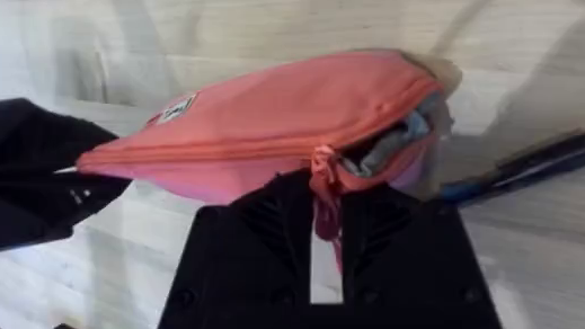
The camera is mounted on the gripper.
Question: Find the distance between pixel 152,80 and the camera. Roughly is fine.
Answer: 349 millimetres

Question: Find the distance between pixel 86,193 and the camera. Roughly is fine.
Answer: 270 millimetres

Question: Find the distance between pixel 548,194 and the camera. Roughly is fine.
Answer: 217 millimetres

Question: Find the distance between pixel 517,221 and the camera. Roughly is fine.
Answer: 229 millimetres

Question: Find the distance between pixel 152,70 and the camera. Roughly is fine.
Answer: 346 millimetres

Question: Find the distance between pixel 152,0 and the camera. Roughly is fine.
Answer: 325 millimetres

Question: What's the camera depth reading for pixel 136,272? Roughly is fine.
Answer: 434 millimetres

